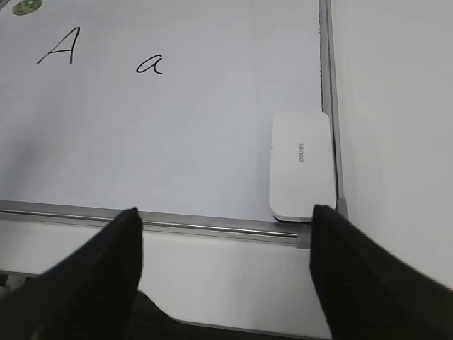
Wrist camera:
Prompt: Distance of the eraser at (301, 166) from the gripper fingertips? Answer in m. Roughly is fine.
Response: 0.24 metres

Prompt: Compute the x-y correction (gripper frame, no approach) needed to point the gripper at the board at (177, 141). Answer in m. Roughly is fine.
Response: left 0.05 metres; down 0.09 metres

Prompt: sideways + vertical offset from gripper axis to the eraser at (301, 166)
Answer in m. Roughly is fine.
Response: right 0.08 metres; down 0.08 metres

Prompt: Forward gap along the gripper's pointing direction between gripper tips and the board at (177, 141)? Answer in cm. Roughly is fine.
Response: 30 centimetres

